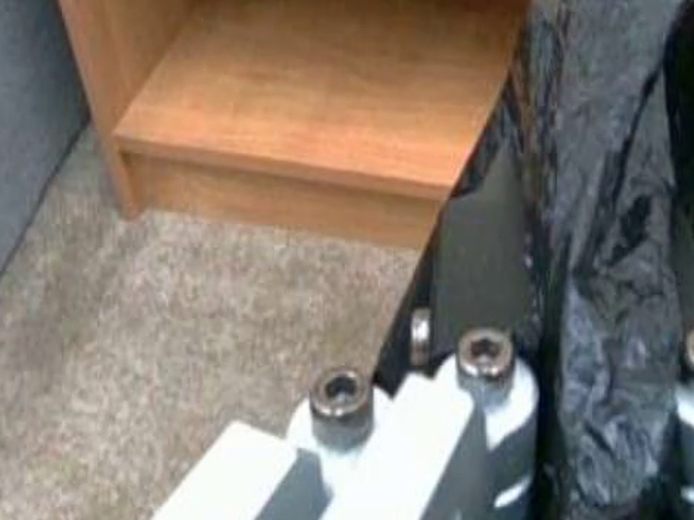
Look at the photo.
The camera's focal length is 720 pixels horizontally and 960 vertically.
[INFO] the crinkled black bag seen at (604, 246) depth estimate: 9.4 centimeters
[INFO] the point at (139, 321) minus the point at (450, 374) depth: 49.6 centimeters
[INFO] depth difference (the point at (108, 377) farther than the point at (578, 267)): 47.1 centimeters
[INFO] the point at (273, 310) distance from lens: 58.5 centimeters
